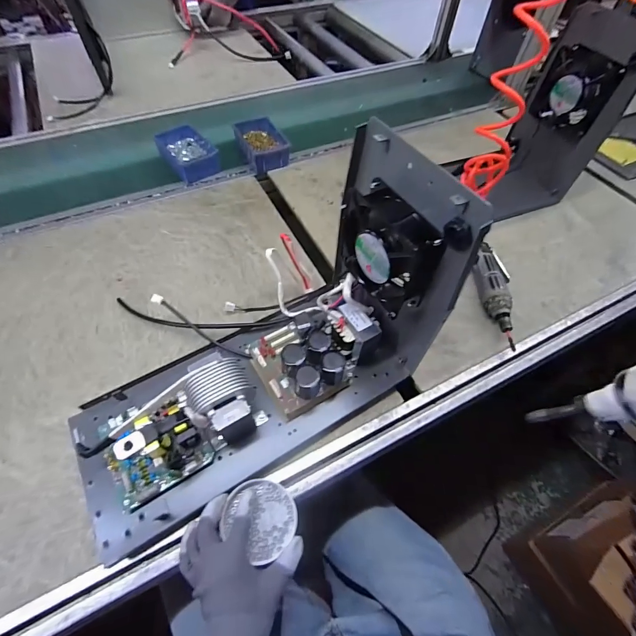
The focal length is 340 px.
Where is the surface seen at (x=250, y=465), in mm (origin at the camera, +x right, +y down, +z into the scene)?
(-89, 193, 453)

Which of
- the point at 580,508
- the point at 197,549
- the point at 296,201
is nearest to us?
the point at 197,549

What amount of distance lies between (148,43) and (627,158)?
4.757ft

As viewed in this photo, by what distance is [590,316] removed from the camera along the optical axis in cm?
60.2

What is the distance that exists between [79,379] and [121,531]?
0.738ft

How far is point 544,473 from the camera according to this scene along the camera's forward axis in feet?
3.731

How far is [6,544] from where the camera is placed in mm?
398

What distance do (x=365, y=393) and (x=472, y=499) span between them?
897 mm

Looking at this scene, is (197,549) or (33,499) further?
(33,499)

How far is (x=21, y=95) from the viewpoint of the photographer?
1022 millimetres

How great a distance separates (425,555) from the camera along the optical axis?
51.3 centimetres

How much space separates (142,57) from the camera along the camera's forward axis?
1.085 metres

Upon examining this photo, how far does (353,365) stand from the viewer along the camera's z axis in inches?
20.58

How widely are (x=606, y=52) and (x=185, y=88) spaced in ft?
3.287

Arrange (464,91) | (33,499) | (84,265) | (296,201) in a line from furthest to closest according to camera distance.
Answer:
(464,91) > (296,201) > (84,265) > (33,499)

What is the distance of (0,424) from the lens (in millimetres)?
467

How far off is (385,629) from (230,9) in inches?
64.85

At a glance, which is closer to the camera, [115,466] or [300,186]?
[115,466]

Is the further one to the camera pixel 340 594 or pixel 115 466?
pixel 340 594

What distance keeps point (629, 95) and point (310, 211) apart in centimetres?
59.7

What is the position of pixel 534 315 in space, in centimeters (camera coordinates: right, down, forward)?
(36.9, -0.5, 58.8)

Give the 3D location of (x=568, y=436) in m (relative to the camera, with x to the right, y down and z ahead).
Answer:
(0.795, 0.375, 1.094)

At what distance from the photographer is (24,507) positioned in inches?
16.42
